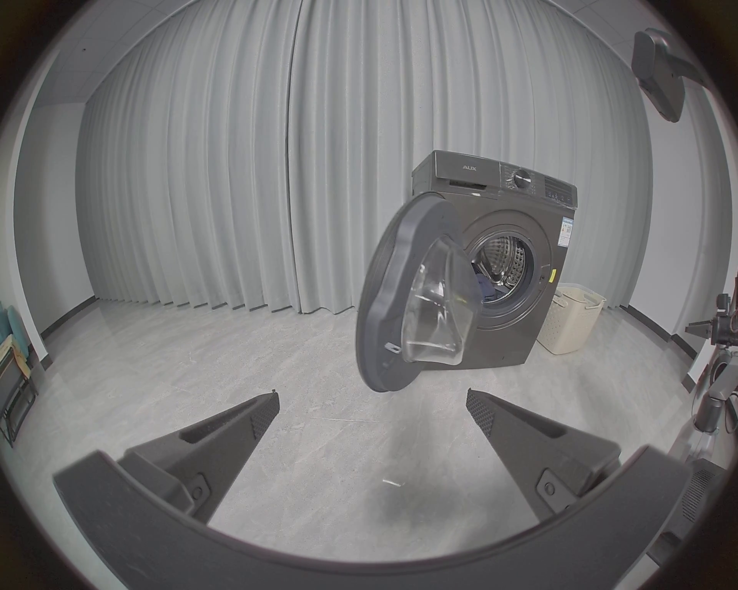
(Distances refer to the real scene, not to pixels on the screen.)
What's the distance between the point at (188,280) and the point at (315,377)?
It comes to 127.3cm.
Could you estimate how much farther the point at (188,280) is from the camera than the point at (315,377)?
Depth difference is 37.6cm.
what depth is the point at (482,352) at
About 77.2cm from the camera.
